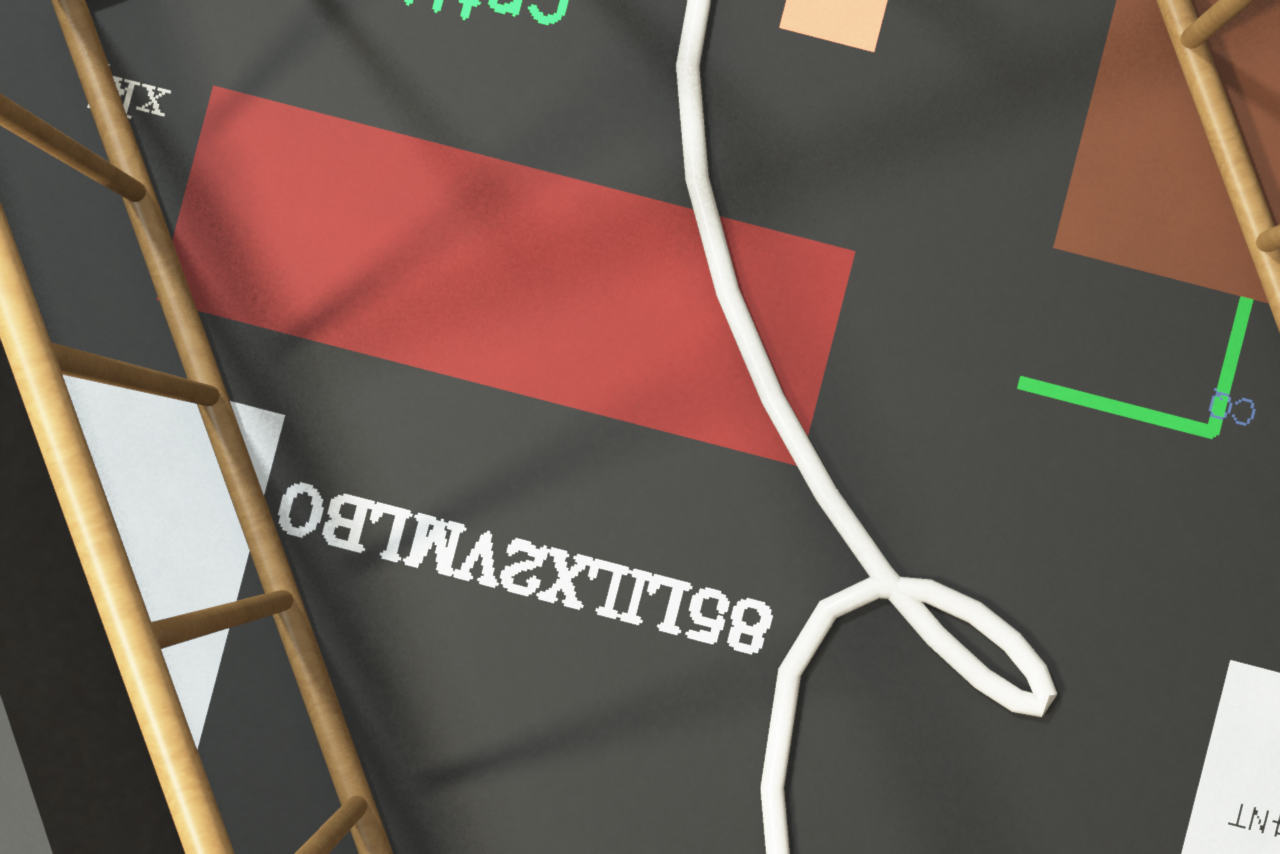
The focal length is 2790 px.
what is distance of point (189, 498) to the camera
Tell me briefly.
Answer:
63.8 cm.
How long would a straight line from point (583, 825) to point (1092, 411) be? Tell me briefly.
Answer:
The distance is about 15.0 cm.
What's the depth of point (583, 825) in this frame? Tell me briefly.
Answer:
It's roughly 63.6 cm from the lens.
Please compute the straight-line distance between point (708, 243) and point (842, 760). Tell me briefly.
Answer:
About 12.2 cm apart.
